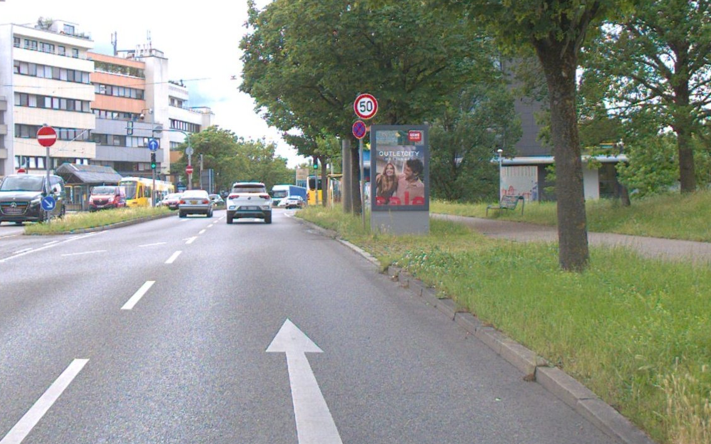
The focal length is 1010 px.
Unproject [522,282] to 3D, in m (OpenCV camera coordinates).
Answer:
(1.76, 0.61, 10.97)

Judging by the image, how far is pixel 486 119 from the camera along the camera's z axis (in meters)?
71.8

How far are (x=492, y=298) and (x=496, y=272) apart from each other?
7.35 ft

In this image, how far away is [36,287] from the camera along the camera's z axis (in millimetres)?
13165

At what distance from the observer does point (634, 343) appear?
298 inches

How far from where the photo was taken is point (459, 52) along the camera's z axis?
26.2 m

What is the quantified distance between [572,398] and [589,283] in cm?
313

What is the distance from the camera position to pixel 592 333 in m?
8.10

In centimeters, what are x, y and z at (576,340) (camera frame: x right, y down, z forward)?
(170, 87, 807)

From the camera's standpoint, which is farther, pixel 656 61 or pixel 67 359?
pixel 656 61

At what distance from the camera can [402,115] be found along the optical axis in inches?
1095

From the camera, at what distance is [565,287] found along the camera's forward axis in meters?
10.3

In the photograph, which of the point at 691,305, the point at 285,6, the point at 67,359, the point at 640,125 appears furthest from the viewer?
the point at 285,6

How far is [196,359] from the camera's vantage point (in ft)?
27.2

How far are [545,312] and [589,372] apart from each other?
195cm

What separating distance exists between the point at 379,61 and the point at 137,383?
20.2 m

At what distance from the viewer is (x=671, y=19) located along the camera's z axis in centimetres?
2494

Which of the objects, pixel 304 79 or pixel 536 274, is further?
pixel 304 79

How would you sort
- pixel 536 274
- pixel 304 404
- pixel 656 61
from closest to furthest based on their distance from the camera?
pixel 304 404 → pixel 536 274 → pixel 656 61

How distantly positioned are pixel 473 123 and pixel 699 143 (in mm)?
45678

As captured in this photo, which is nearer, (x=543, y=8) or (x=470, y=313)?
(x=470, y=313)

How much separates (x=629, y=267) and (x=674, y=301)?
7.17 ft

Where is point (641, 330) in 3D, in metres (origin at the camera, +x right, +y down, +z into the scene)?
(2.15, 0.78, 7.92)
